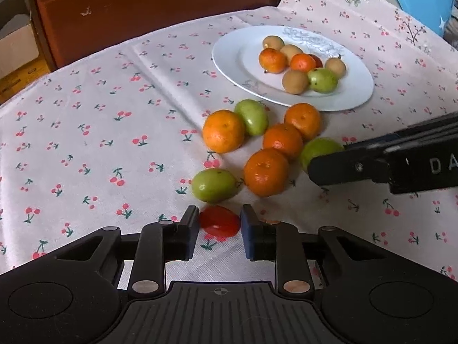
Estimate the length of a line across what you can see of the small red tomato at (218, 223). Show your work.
Actual size ≈ 2.0 cm
Endpoints: (212, 236), (227, 208)
Size in pixels = √((227 - 212)² + (236 - 208)²) = 32 px
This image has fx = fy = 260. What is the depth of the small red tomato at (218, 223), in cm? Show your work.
Depth = focal length × actual size / size in pixels = 260 × 2.0 / 32 = 16.2 cm
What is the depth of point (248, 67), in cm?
29.3
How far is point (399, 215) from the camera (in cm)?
16.8
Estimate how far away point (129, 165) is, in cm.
20.4
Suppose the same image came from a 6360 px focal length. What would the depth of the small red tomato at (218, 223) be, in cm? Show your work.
Depth = focal length × actual size / size in pixels = 6360 × 2.0 / 32 = 397.5 cm
